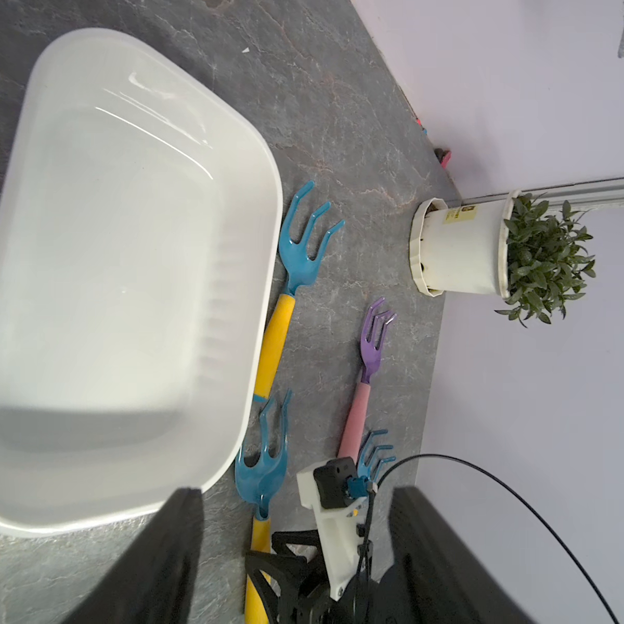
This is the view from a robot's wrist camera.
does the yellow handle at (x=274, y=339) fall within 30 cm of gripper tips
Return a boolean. True
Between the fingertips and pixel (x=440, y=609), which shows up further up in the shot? The fingertips.
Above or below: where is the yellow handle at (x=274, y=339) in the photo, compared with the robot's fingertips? Above.
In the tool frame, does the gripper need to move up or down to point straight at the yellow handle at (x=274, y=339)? Down.
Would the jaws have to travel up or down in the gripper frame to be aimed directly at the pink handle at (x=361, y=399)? Down.
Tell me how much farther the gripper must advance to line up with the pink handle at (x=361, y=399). About 305 mm.
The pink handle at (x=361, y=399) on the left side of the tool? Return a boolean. False
